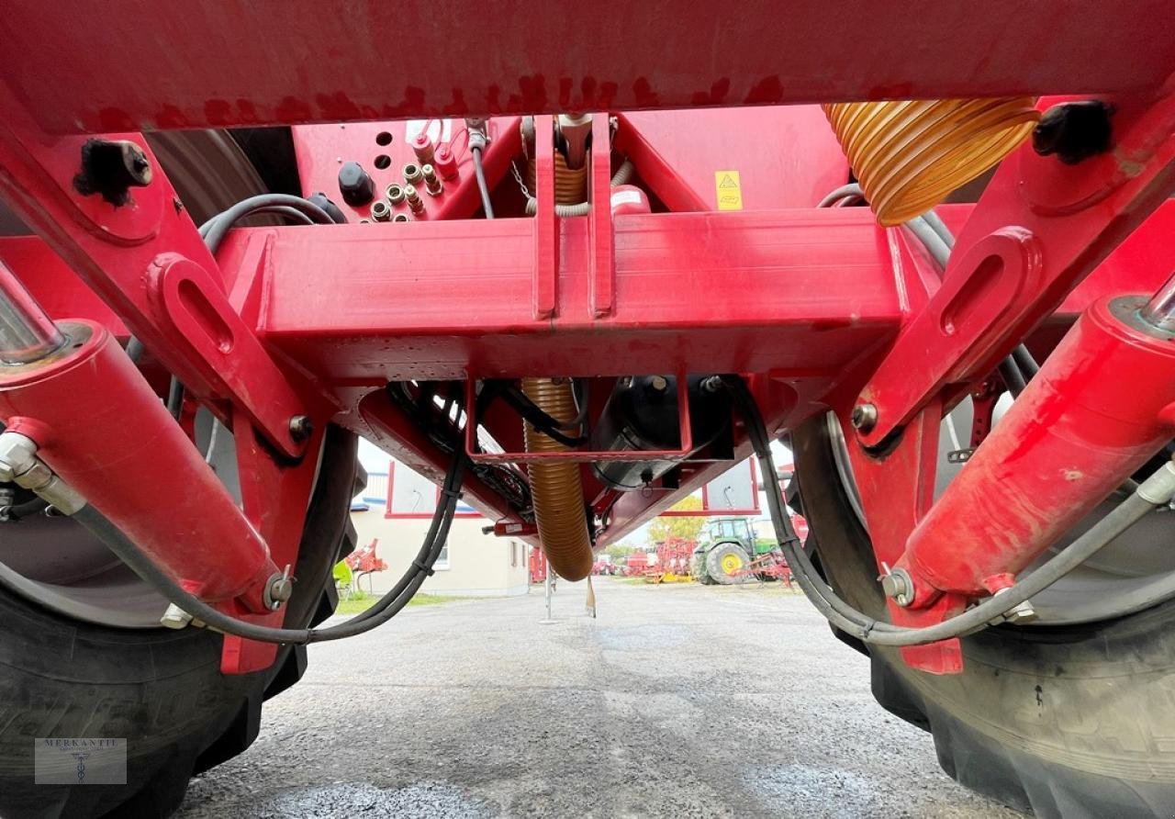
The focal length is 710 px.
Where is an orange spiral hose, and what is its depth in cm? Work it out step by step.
Pixel: (925, 148)
Opposite edges: (850, 162), (1035, 122)
Apparent size = √((1035 − 850)² + (162 − 122)²) = 189 px
True size ≈ 20.9 cm
Depth = focal length × true size ÷ apparent size = 710 × 20.9 ÷ 189 = 78.5 cm
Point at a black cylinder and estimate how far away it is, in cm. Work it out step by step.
Pixel: (653, 425)
Opposite edges: (592, 465), (724, 391)
Apparent size = √((724 − 592)² + (465 − 391)²) = 151 px
True size ≈ 31.4 cm
Depth = focal length × true size ÷ apparent size = 710 × 31.4 ÷ 151 = 147.6 cm
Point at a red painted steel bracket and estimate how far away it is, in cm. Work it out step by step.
Pixel: (899, 516)
Opposite edges: (903, 429), (930, 671)
Apparent size = √((930 − 903)² + (671 − 429)²) = 244 px
True size ≈ 34.8 cm
Depth = focal length × true size ÷ apparent size = 710 × 34.8 ÷ 244 = 101.3 cm
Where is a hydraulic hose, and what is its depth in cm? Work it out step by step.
Pixel: (290, 634)
Opposite edges: (117, 557), (431, 567)
Apparent size = √((431 − 117)² + (567 − 557)²) = 314 px
True size ≈ 43.1 cm
Depth = focal length × true size ÷ apparent size = 710 × 43.1 ÷ 314 = 97.5 cm
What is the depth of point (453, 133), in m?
1.378
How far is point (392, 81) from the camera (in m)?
0.631
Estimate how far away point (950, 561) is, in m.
0.856
